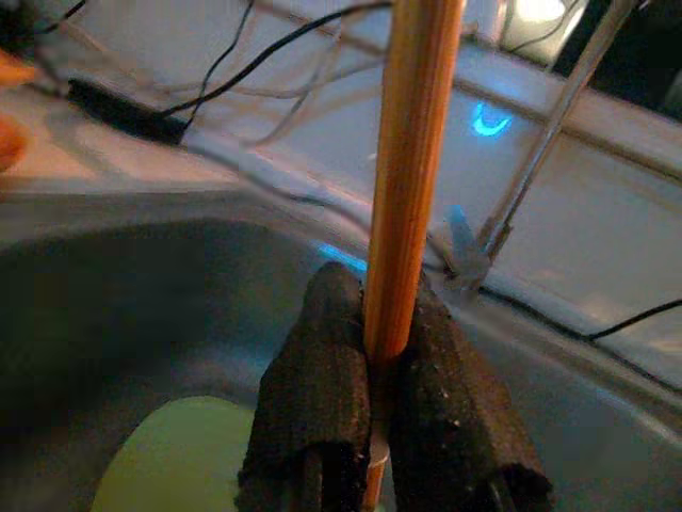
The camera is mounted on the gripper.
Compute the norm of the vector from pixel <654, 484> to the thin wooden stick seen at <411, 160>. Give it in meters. In the real scene, pixel <654, 484> and the thin wooden stick seen at <411, 160> are separated by 0.411 metres, point to point.
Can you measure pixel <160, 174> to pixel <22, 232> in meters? In the real scene, pixel <160, 174> and pixel <22, 232> are separated by 0.213 metres, point to point.
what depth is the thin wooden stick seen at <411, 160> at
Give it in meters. From the viewpoint of this photo, the thin wooden stick seen at <411, 160> is 0.059 metres away.
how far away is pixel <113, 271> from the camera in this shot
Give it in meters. Pixel <113, 271> has a depth from the camera of 0.281 metres.
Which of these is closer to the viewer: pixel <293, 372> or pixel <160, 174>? Of pixel <293, 372> and pixel <160, 174>, the camera is closer to pixel <293, 372>.
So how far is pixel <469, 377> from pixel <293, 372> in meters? Measured point to point, pixel <469, 377> and pixel <293, 372> are 0.026 metres apart.
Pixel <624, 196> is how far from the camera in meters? The depth of pixel <624, 196> is 0.432 metres.
